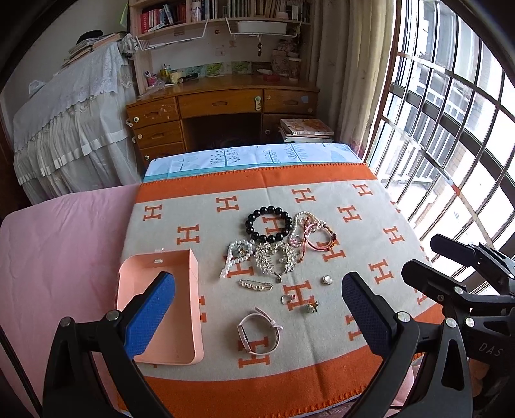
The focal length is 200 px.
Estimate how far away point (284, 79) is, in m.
1.093
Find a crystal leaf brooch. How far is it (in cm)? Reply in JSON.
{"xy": [275, 259], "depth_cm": 34.0}
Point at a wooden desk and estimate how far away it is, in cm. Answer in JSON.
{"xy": [225, 109], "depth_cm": 102.0}
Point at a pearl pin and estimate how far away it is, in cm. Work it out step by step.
Position in the image: (256, 285)
Opposite edges: (238, 283), (272, 288)
Size in pixels = √((272 - 238)² + (288 - 283)²) = 34 px
Physical size ≈ 5.6 cm
Depth = focal length · physical size / size in pixels = 200 · 5.6 / 34 = 32.9 cm
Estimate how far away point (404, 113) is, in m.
0.647
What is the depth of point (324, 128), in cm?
92.4
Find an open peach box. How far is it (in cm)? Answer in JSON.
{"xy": [181, 316], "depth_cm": 26.6}
